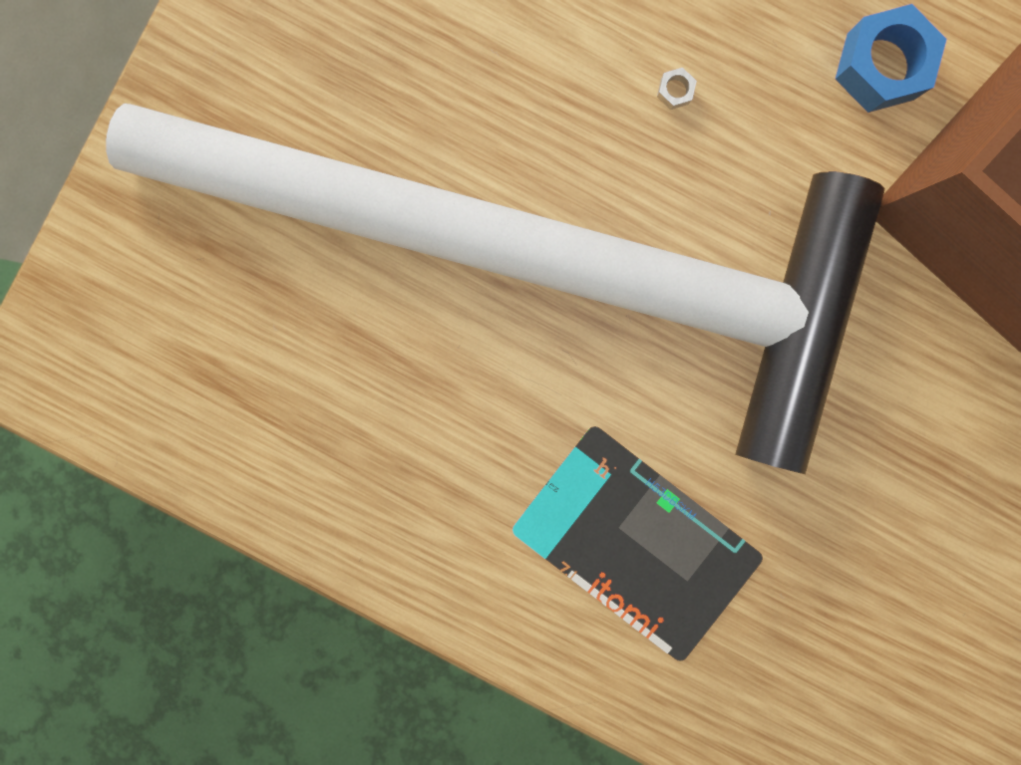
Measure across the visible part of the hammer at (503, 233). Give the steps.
Physical size ≈ 27.9 cm
Edge pixels: (109, 123), (846, 329)
Size in pixels = √((846 − 109)² + (329 − 123)²) = 765 px
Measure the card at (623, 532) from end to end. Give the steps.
Physical size ≈ 8.6 cm
Edge pixels: (552, 477), (723, 610)
Size in pixels = √((723 − 552)² + (610 − 477)²) = 217 px
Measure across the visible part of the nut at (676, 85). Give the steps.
Physical size ≈ 1.6 cm
Edge pixels: (671, 109), (681, 67)
Size in pixels = √((681 − 671)² + (109 − 67)²) = 43 px
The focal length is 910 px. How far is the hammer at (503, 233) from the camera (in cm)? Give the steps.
Distance = focal length × physical size ÷ size in pixels = 910 × 27.9 ÷ 765 = 33.2 cm
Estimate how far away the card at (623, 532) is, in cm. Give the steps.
Distance = focal length × physical size ÷ size in pixels = 910 × 8.6 ÷ 217 = 36.1 cm
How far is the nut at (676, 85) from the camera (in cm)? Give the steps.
Distance = focal length × physical size ÷ size in pixels = 910 × 1.6 ÷ 43 = 33.9 cm
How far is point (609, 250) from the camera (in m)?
0.33
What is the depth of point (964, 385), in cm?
35.6
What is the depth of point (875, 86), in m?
0.34
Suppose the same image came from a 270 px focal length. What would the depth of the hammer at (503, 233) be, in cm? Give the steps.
Distance = focal length × physical size ÷ size in pixels = 270 × 27.9 ÷ 765 = 9.8 cm
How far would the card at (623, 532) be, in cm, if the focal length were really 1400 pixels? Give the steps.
Distance = focal length × physical size ÷ size in pixels = 1400 × 8.6 ÷ 217 = 55.5 cm
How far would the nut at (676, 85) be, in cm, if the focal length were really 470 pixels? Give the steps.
Distance = focal length × physical size ÷ size in pixels = 470 × 1.6 ÷ 43 = 17.5 cm
